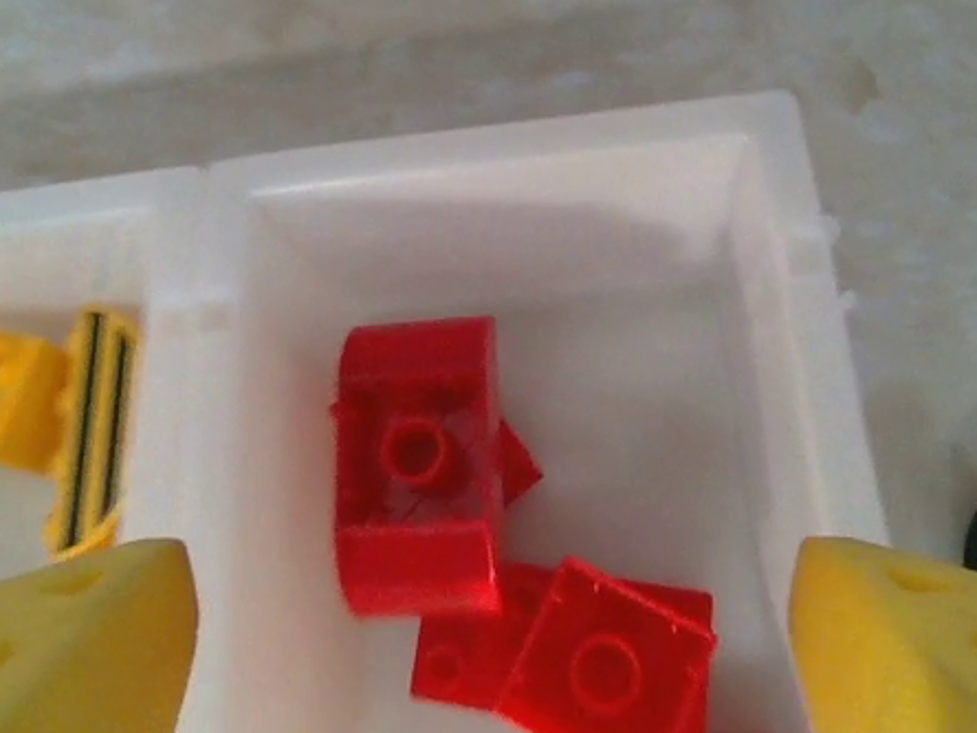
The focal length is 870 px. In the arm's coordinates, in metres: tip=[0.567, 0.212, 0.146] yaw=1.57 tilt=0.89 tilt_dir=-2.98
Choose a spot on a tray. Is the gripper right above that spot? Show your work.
Tray: at (775, 291)
Spot straight below the gripper: (572, 610)
Error right in the image ≈ 0.042 m
Error up in the image ≈ 0.054 m
Image right, in the arm's axes = (cos(yaw), sin(yaw)) = (cos(1.57), sin(1.57)) = (0.001, 1.000)
Image up, in the arm's axes = (-sin(yaw), cos(yaw)) = (-1.000, 0.001)
Move = error right · image right + error up · image up = 0.042 · (0.001, 1.000) + 0.054 · (-1.000, 0.001) = (-0.054, 0.042) m
New position = tip + move = (0.567, 0.212) + (-0.054, 0.042) = (0.513, 0.254) m
Length of the move = √((-0.054)² + 0.042²) = 0.068 m
Lined up (within 0.02 m)? 0.068 ≥ 0.02, so no
